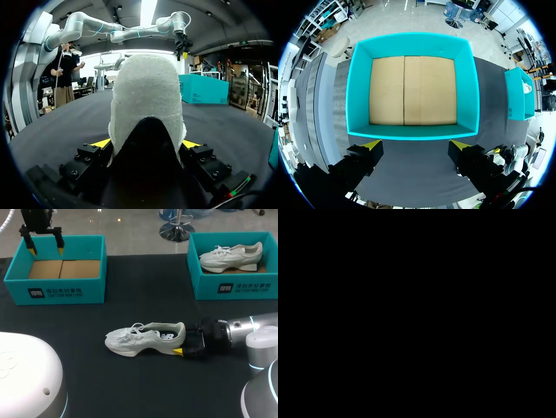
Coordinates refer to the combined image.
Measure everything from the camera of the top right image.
what is distance of the spot at pixel <443, 156> to the camera
A rough figure will do. ~35 cm
what is distance of the shoebox located at <467, 87> to the camera
A rough figure will do. ~26 cm
what is distance of the spot at pixel <412, 109> to the camera
A rough figure will do. ~34 cm
